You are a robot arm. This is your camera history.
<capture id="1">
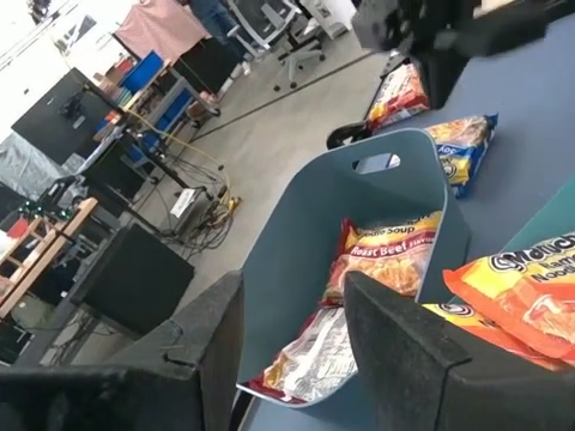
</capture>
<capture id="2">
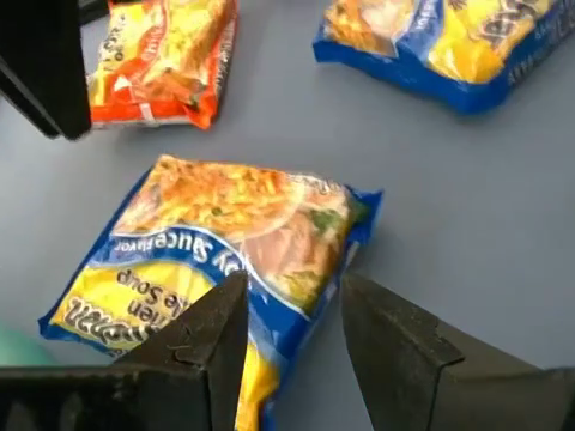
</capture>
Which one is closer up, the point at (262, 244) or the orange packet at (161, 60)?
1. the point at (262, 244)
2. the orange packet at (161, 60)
1
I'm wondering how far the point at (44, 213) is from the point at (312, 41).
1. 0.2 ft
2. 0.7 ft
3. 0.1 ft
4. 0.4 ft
2
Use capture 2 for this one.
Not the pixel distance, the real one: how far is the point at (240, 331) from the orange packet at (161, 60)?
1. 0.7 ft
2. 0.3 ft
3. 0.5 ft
1
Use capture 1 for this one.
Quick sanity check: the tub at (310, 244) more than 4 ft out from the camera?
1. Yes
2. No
2
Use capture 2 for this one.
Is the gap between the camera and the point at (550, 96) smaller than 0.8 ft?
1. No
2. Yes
2
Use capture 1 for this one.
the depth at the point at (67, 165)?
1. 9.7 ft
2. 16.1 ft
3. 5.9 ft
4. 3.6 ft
1
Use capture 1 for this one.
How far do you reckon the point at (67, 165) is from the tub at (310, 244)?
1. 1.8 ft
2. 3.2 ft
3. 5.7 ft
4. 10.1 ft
4
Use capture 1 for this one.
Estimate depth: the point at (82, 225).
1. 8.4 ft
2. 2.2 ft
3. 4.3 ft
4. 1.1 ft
1
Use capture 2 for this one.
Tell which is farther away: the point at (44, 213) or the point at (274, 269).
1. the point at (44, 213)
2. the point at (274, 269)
1
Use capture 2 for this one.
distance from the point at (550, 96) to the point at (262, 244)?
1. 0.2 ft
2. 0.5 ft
2
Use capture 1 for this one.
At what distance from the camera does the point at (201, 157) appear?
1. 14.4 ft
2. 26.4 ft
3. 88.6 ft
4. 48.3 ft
1
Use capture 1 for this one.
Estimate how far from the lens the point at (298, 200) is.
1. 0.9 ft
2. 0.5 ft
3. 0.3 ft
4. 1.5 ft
4
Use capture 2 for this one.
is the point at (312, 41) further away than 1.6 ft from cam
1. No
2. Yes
1
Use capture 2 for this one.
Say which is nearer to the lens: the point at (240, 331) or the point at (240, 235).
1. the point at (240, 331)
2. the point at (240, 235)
1
